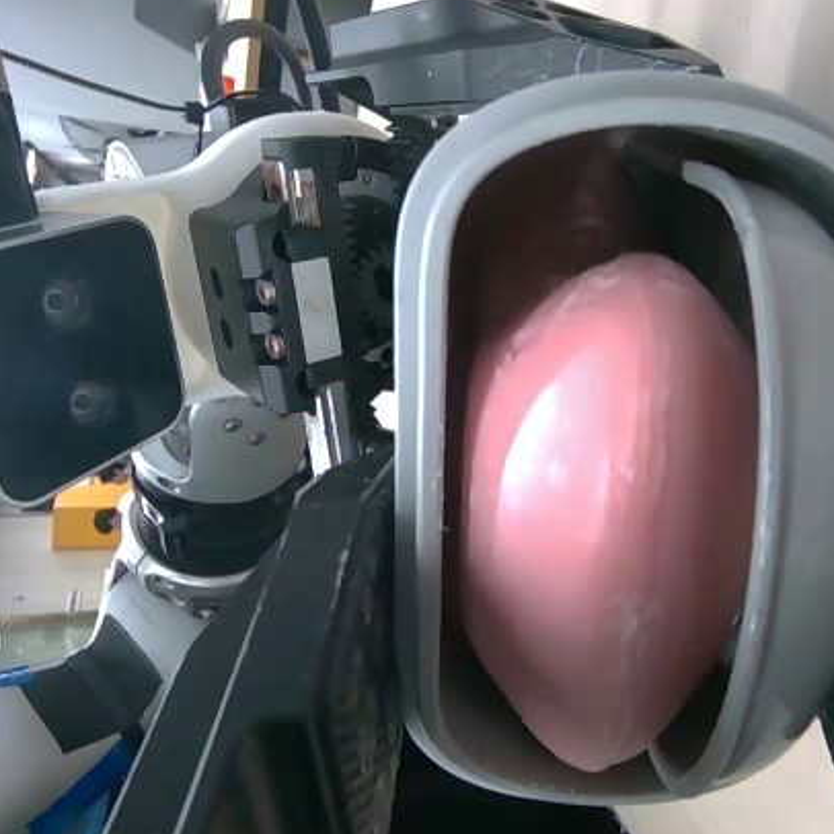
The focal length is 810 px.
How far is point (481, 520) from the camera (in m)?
0.07
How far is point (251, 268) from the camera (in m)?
0.14
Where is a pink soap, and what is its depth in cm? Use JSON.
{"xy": [615, 504], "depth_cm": 5.8}
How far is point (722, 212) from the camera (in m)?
0.07
